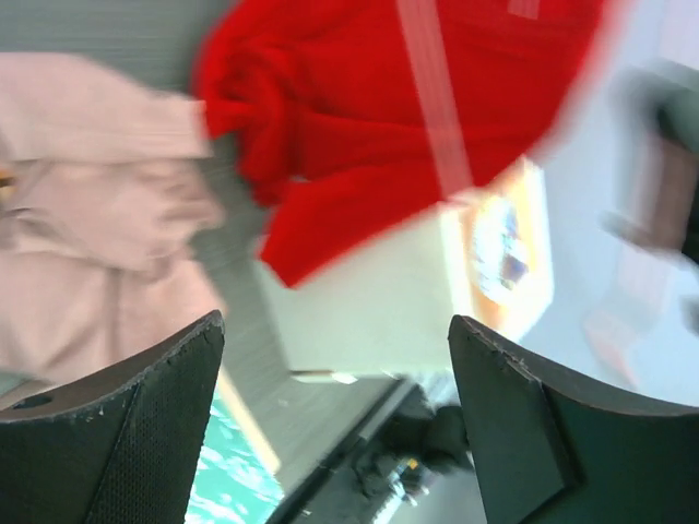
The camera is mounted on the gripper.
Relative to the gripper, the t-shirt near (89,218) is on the left.
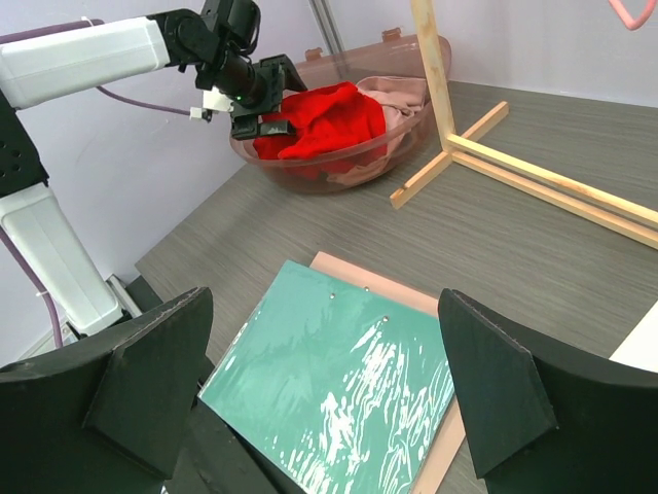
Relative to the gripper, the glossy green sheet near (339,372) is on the right.
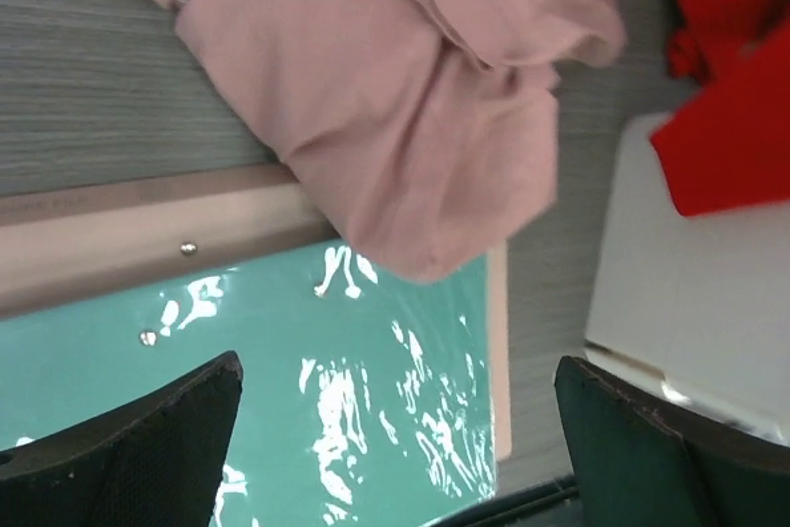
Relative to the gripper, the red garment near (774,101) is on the right.
